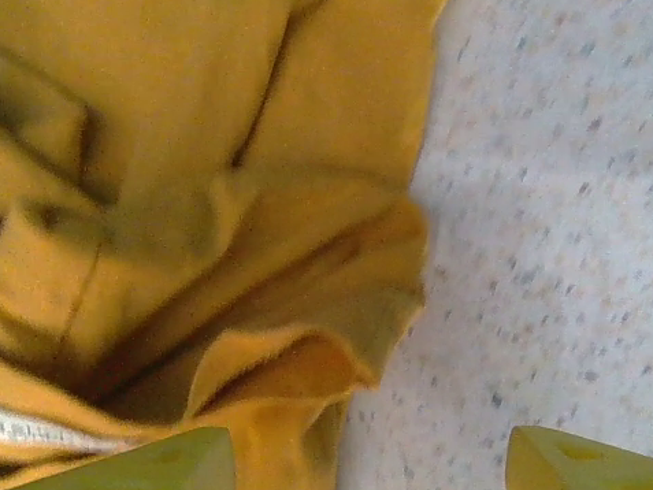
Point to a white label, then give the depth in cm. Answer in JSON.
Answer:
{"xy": [37, 429], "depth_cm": 13.1}

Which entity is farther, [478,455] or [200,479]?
[478,455]

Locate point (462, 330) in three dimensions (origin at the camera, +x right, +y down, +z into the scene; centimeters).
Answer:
(4.1, 2.6, 16.1)

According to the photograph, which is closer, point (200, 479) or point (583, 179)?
point (200, 479)

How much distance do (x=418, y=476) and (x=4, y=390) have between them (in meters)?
0.118

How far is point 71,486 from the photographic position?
0.072m

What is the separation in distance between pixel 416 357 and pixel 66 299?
3.89 inches

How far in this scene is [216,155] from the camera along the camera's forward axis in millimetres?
164

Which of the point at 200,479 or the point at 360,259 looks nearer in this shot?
the point at 200,479

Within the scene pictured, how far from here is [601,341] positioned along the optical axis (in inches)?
5.91

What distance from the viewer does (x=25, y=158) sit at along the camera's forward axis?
15.9cm

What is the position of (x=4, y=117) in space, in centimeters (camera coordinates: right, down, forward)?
(-10.0, -4.0, 17.3)

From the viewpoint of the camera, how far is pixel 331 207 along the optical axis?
0.505ft

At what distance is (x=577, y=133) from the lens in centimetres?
14.9

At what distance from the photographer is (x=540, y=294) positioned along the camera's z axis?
0.505ft

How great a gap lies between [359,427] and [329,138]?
9.2 cm

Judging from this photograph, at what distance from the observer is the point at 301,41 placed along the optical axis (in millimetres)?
161

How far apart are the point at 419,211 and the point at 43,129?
116mm
